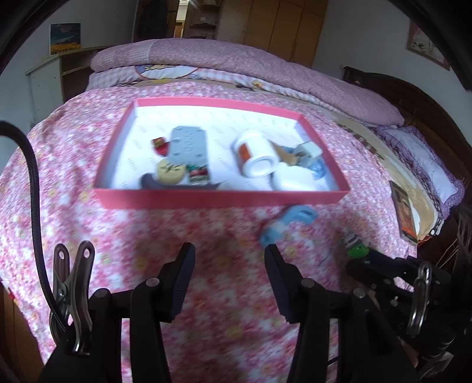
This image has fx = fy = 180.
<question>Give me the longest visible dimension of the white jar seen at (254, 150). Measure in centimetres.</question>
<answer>5.5</answer>
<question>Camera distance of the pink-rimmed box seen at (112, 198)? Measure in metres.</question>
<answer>0.134</answer>
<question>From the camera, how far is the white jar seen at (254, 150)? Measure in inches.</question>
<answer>7.0</answer>
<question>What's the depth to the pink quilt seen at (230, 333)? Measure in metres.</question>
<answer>0.112</answer>
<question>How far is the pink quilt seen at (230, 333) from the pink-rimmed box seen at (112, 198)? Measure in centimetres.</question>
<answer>14.7</answer>
